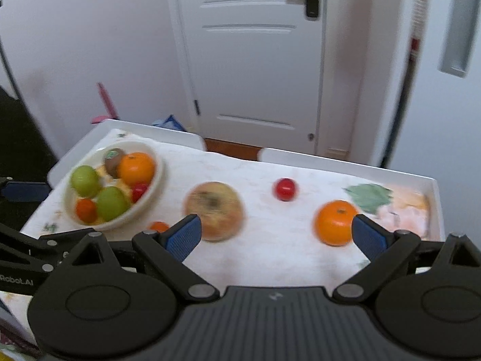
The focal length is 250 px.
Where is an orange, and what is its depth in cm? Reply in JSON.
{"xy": [334, 217], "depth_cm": 28.2}
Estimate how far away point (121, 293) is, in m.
0.05
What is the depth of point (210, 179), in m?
0.38
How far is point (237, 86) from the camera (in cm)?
135.0
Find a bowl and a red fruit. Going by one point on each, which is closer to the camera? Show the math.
Bowl: pixel (95, 159), depth ≈ 39.2 cm
Red fruit: pixel (285, 188), depth ≈ 34.2 cm
Comparison: 34.2 < 39.2
Answer: red fruit
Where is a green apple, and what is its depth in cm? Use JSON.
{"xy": [85, 179], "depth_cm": 32.2}
